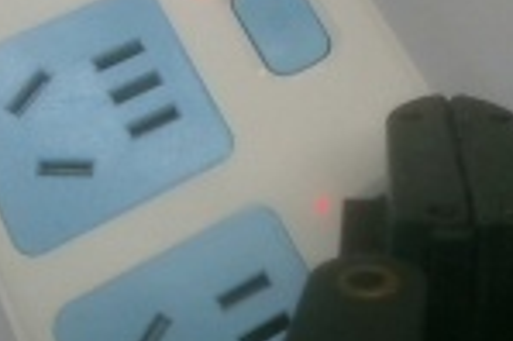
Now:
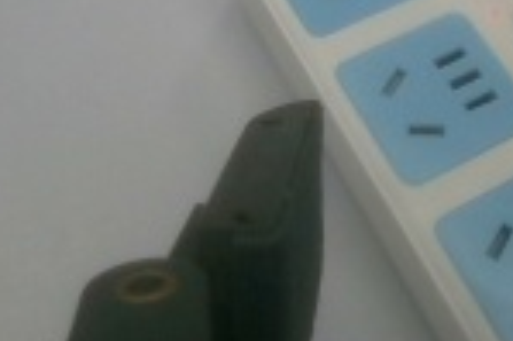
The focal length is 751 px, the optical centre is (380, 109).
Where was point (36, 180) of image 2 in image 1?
out of view
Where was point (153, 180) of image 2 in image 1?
out of view
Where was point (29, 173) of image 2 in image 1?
out of view
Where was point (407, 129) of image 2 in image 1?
out of view
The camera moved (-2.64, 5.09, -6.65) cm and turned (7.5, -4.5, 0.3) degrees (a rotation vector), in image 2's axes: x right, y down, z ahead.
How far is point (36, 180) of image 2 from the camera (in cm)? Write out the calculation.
In image 1: out of view, so can't triangulate
Depth by eye: about 18.5 cm
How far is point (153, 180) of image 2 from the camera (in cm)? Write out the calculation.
In image 1: out of view, so can't triangulate
Depth by eye: about 18.5 cm
